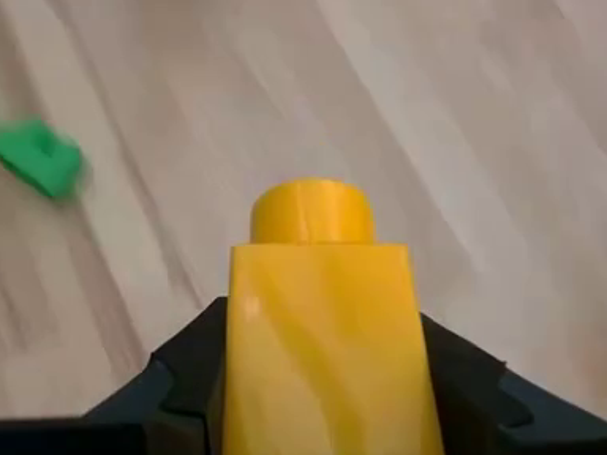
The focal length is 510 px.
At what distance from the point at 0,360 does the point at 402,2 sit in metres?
0.42

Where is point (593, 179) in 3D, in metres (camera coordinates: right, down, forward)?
(0.221, -0.037, 0.403)

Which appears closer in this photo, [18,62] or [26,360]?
[26,360]

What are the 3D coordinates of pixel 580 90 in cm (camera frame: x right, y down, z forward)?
(22.2, -11.0, 42.3)

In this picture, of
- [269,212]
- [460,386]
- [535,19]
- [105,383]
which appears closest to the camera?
[460,386]

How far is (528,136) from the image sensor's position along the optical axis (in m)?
0.41

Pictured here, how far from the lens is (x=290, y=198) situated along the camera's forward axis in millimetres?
97

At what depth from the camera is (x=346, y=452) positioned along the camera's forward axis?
69 mm

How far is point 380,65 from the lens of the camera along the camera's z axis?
41.8 cm

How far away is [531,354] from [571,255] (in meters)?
0.08

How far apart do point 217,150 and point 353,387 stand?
334 millimetres

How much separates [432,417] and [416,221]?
320 mm

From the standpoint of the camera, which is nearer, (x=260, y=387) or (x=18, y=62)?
(x=260, y=387)

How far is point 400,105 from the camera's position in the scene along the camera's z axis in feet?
1.34

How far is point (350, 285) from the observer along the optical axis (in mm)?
82

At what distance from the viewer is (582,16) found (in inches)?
17.43

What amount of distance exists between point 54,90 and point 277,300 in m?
0.39

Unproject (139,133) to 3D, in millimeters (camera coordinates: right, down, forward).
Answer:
(-127, -73, 389)

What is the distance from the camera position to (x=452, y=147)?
0.40 m

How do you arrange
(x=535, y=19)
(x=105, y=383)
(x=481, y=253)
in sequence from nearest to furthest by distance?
(x=105, y=383) → (x=481, y=253) → (x=535, y=19)

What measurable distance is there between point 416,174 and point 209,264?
17.0 cm

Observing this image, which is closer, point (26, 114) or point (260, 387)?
point (260, 387)

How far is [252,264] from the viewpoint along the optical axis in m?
0.08
